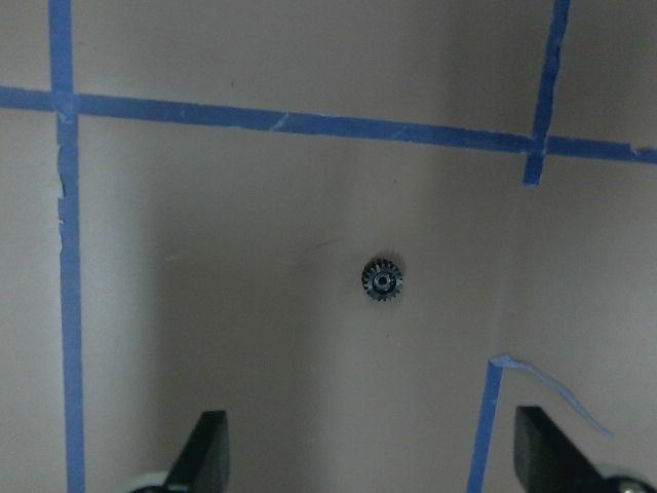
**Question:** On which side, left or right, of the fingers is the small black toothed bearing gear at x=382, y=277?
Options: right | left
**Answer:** right

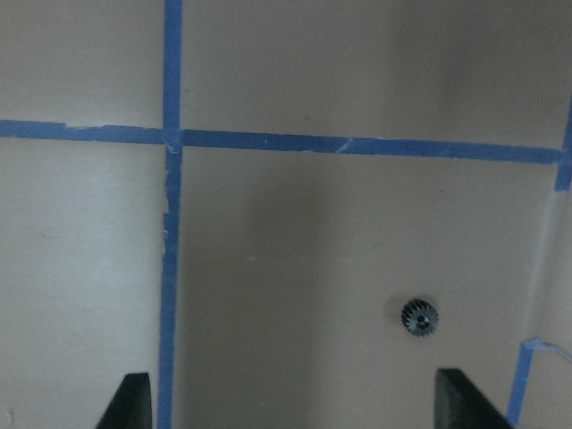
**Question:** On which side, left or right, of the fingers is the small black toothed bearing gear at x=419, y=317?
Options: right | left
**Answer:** right

